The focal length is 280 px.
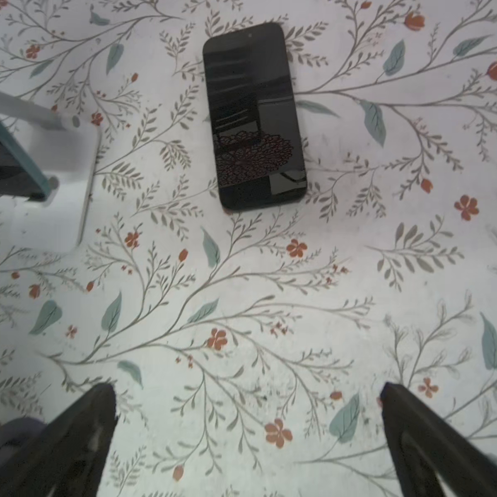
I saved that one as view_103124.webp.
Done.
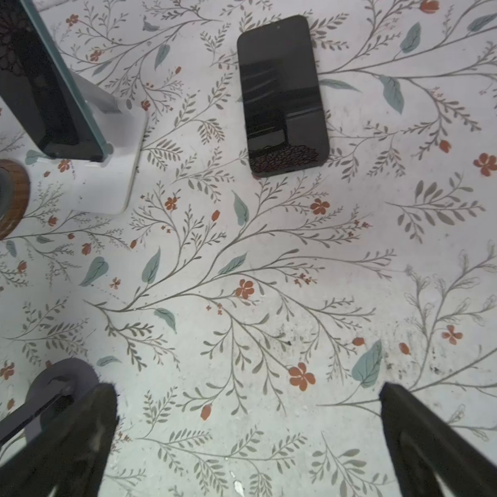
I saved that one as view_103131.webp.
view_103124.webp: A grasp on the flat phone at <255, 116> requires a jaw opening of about 72 mm.
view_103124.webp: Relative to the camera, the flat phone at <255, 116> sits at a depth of 230 mm.
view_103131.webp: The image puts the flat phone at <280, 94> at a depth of 258 mm.
